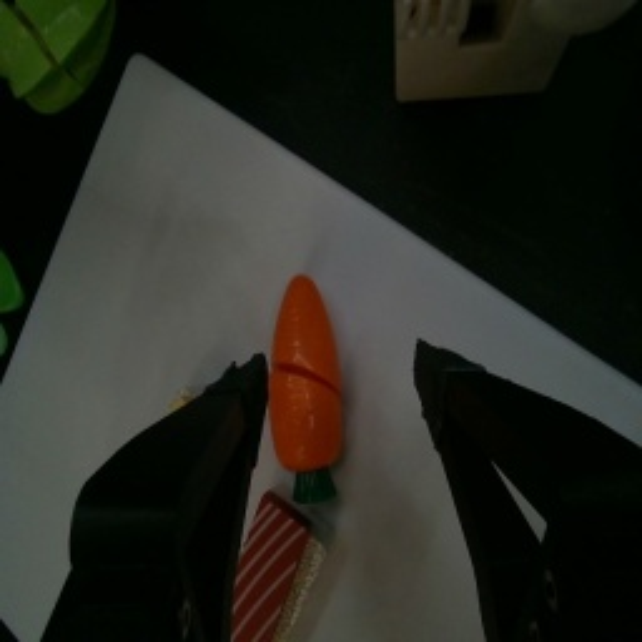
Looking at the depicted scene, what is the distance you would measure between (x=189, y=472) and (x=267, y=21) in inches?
9.36

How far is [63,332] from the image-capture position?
267mm

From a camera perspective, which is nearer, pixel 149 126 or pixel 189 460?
pixel 189 460

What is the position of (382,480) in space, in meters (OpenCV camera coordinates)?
(0.033, 0.062, 0.207)

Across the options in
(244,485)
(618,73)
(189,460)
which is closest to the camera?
(189,460)

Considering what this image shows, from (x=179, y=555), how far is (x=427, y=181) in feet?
0.62

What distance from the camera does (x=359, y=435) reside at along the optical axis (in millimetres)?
212

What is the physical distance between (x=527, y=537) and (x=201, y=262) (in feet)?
0.67

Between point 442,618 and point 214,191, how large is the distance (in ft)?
0.72

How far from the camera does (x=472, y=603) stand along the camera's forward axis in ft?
0.63

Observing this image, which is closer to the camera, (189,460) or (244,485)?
(189,460)

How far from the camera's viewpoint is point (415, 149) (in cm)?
21.8

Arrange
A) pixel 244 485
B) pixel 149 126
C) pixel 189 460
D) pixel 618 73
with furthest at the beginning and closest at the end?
pixel 149 126, pixel 618 73, pixel 244 485, pixel 189 460

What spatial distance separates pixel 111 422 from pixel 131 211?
104 millimetres

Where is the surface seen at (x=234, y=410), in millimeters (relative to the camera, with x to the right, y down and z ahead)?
(-23, 17, 105)

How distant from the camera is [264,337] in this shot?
23.0 centimetres

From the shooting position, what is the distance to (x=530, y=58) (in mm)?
177

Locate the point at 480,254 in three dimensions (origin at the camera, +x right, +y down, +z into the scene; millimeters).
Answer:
(83, -26, 205)

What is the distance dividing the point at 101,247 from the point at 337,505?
200 millimetres

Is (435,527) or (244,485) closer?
(244,485)

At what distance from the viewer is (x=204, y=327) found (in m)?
0.24

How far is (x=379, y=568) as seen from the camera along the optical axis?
204mm

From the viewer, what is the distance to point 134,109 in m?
0.27
